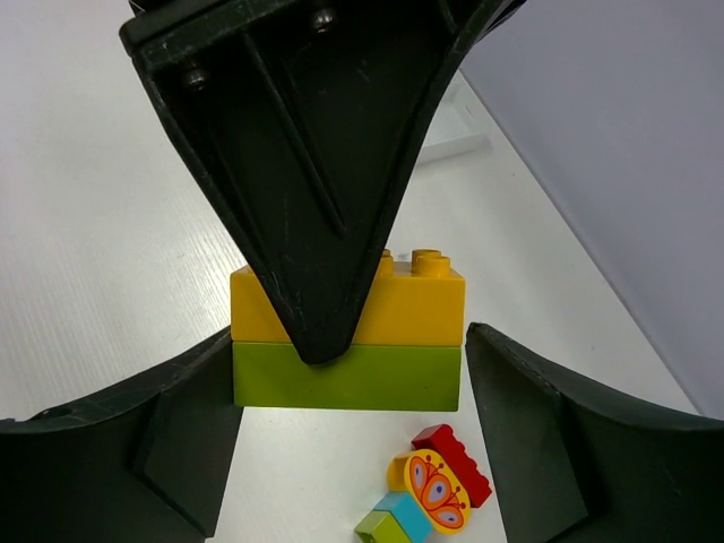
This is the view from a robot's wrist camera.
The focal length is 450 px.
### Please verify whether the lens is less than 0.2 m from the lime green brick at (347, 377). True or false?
true

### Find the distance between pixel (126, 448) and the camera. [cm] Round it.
7 cm

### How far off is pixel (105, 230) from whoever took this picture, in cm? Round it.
35 cm

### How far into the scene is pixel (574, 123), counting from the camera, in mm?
551 mm

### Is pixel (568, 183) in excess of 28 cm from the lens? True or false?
true

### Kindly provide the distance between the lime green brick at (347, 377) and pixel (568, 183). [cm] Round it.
56 cm

